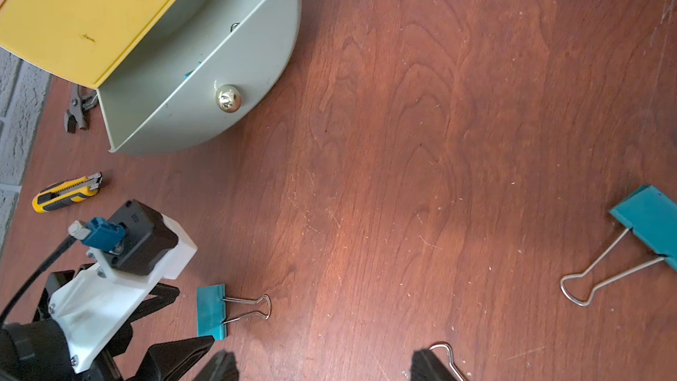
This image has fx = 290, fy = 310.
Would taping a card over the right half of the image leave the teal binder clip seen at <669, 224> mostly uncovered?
no

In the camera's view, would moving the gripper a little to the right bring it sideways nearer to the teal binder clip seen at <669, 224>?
yes

